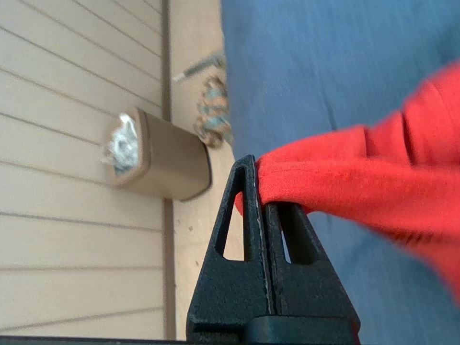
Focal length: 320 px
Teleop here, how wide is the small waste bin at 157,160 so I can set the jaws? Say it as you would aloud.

Ten inches

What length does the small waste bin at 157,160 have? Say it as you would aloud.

Fifteen inches

